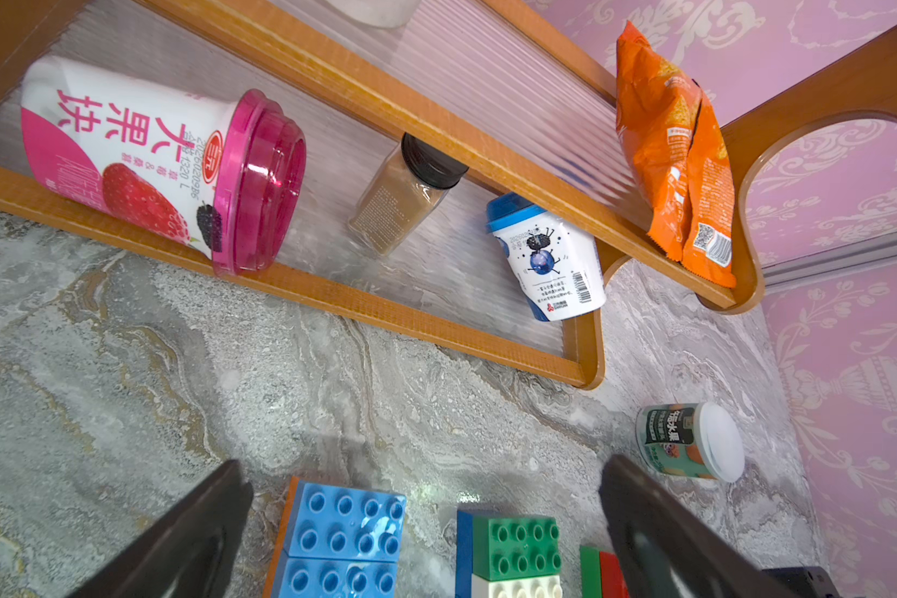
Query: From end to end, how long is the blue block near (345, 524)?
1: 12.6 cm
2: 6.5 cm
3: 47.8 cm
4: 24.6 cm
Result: 2
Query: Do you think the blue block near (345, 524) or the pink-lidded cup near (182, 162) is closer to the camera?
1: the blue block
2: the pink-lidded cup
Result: 2
